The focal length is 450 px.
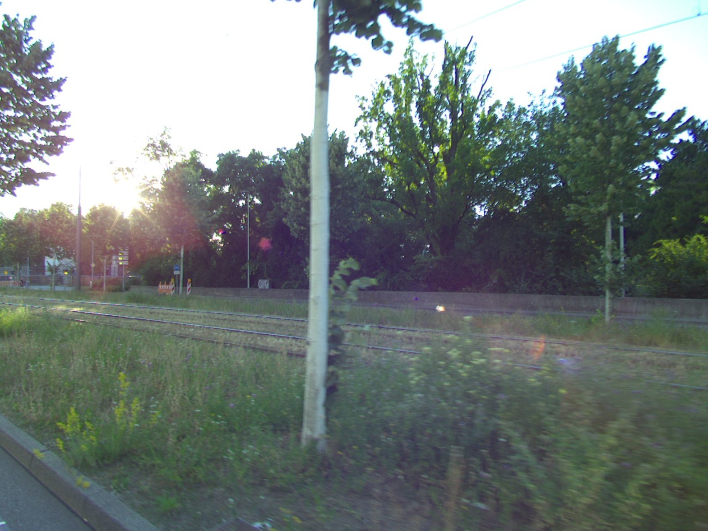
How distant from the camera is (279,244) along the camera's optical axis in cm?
3540

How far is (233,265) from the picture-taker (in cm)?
3942

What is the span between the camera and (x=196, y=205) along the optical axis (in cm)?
2393

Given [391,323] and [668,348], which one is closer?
[668,348]

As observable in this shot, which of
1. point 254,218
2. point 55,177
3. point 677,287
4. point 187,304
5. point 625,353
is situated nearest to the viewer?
point 625,353

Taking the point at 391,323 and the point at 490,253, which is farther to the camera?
the point at 490,253

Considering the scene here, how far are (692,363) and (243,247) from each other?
1428 inches

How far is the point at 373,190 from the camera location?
28327 mm

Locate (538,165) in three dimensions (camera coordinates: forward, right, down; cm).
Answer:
(2200, 863, -457)

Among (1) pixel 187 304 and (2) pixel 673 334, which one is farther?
(1) pixel 187 304

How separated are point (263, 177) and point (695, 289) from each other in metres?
26.9

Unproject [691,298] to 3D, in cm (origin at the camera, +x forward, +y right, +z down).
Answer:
(2178, 1521, 145)

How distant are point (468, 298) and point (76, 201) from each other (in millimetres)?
29547

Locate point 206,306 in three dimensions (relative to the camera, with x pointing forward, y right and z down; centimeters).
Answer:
(1910, -642, 174)

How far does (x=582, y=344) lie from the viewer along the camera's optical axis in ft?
29.3

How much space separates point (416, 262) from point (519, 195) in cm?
735

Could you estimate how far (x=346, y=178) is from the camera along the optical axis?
17.0 metres

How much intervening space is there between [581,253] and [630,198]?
13.9 metres

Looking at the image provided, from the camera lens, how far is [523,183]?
2635cm

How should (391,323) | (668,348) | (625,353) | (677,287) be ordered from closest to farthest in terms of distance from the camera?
(625,353) < (668,348) < (391,323) < (677,287)

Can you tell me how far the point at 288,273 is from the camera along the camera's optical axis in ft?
116

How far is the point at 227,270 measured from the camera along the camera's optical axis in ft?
131

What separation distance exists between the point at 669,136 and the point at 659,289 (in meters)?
13.8
